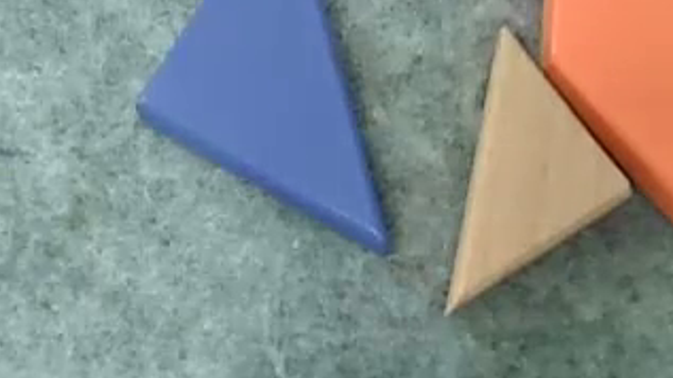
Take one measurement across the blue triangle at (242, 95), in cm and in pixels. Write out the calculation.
Physical size ~ 3.5 cm
Endpoints: (146, 124), (346, 64)
Apparent size = sqrt((346 - 146)**2 + (124 - 64)**2) = 209 px
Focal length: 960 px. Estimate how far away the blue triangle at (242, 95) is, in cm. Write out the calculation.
Depth = focal length * physical size / apparent size = 960 * 3.5 / 209 = 16.1 cm
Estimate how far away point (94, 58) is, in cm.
16.8
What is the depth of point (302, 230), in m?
0.160
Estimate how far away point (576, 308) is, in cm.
15.8
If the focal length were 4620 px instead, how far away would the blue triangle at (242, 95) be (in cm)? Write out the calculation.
Depth = focal length * physical size / apparent size = 4620 * 3.5 / 209 = 77.4 cm
